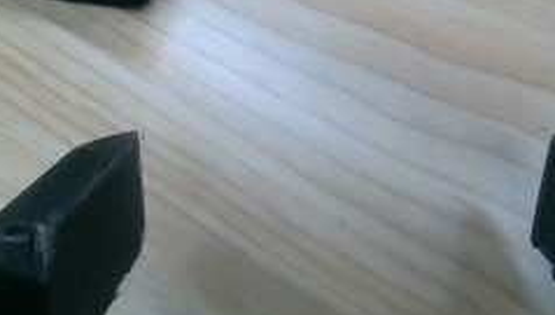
**Question:** So how much further back is the surface at (255, 10) than the surface at (350, 295), then, in cm? A rough figure will do. Write numbers in words.
**Answer:** three centimetres

**Question:** Depth of the surface at (229, 262) from the viewer, in cm? A rough figure will do. Write numbers in words.
**Answer:** twelve centimetres

**Question:** Compute the depth of the surface at (448, 85) in camera coordinates. I need it in cm. A rough figure will do. Write numbers in words.
**Answer:** thirteen centimetres

